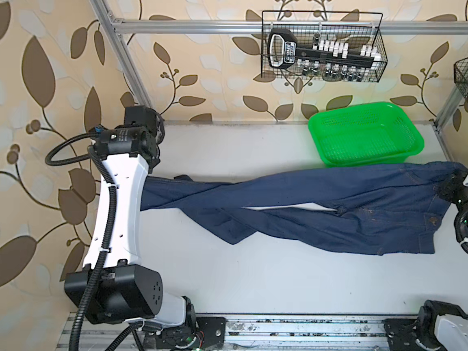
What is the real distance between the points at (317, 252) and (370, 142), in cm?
50.0
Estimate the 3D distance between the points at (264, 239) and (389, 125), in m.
0.667
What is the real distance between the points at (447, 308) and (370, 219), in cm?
26.4
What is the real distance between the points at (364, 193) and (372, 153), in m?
0.305
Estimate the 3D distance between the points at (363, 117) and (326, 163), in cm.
30.8
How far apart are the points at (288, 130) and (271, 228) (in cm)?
45.0
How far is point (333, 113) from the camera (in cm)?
114.9
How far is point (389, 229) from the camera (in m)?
0.841
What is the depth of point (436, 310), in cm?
65.5
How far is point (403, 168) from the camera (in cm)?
78.7
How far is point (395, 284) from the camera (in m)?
0.872
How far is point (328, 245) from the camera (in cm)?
88.6
